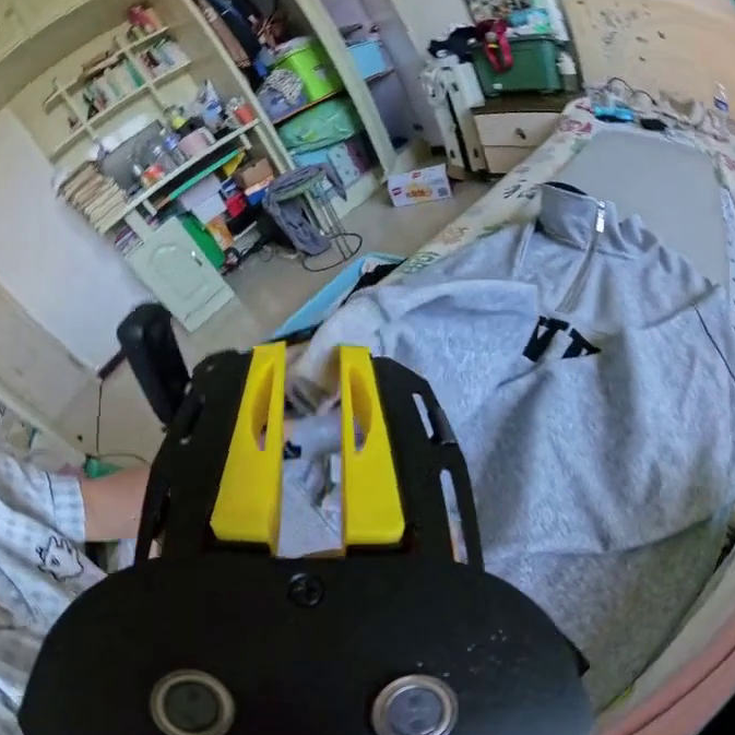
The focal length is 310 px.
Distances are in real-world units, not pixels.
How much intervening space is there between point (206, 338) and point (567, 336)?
216.3cm

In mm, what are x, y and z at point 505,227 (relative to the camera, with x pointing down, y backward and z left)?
(-318, -655, -332)

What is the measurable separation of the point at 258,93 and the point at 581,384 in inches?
103.13

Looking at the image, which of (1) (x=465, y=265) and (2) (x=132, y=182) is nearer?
(1) (x=465, y=265)

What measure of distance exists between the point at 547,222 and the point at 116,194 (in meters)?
2.334

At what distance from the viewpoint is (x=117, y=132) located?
1446 millimetres

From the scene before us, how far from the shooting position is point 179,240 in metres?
1.825

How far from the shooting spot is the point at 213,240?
83.41 inches

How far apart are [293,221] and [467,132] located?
139.9 cm

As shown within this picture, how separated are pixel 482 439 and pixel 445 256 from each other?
0.455 m

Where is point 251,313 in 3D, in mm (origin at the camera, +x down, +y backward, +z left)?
(-368, -1997, 788)

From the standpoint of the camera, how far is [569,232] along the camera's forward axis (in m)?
0.513

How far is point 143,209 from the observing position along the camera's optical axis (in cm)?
162.2

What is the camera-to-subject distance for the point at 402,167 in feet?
8.254

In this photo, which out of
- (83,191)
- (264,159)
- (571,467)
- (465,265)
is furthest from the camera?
(264,159)

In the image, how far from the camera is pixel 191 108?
166.3 centimetres

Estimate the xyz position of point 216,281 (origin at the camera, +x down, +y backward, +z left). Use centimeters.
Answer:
(-65.9, -210.9, 113.3)

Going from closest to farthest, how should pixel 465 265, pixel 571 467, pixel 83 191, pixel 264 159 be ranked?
pixel 571 467 → pixel 465 265 → pixel 83 191 → pixel 264 159

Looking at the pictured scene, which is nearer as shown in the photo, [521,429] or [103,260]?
[521,429]

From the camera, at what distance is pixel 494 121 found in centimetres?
148.2

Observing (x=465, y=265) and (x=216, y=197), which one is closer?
(x=465, y=265)

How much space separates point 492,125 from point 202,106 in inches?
83.52

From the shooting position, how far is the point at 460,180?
81.12 inches
